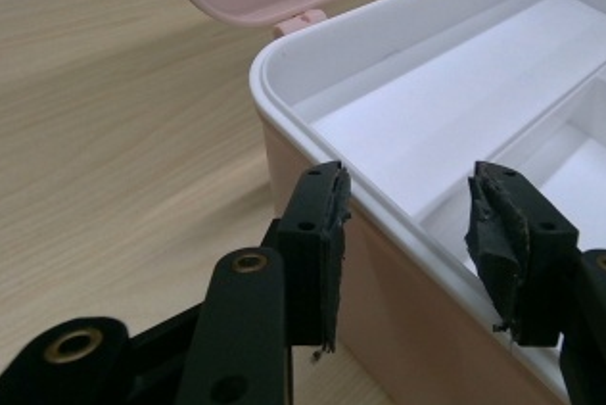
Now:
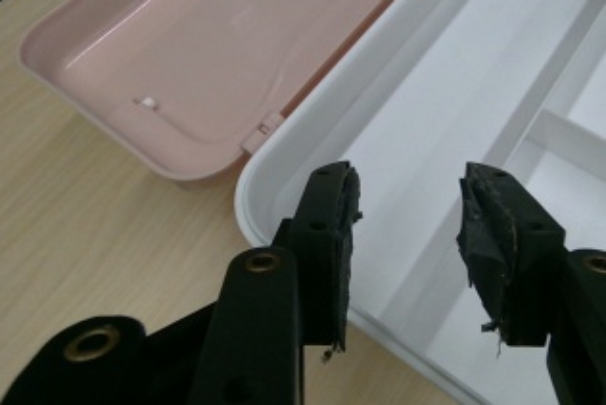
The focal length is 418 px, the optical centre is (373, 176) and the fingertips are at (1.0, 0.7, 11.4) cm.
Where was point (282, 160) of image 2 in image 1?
[314, 60]
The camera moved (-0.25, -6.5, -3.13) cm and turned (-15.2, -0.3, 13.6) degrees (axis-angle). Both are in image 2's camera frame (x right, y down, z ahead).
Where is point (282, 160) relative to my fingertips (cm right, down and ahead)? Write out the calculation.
Match in image 1: (314, 60)
Lens distortion: small
With the camera's turn undone = (314, 60) rotated by (15.2, 0.3, -13.6) degrees = (267, -51)
Parallax in y = -51 - 160 = -211 px
Pixels from centre = -51 - 176 = -227 px
Depth = (focal length · move down - pixels from centre · move ahead) / parallax = (418 · (-6.5) - (-227) · (-3.13)) / (-211) = (-2717 - 710.51) / (-211) = -3427.51 / (-211) = 16.2 cm
Right of the camera = (x - centre x) · depth / focal length = (282 - 373) · 16.2 / 418 = -3.5 cm
Down from the camera = (y - centre y) · depth / focal length = (160 - 176) · 16.2 / 418 = -0.6 cm
Offset = (right, down, depth) - fingertips = (-3.5, -0.6, 16.2) - (1.0, 0.7, 11.4) = (-4.5, -1.3, 4.8) cm
Between the fingers? no
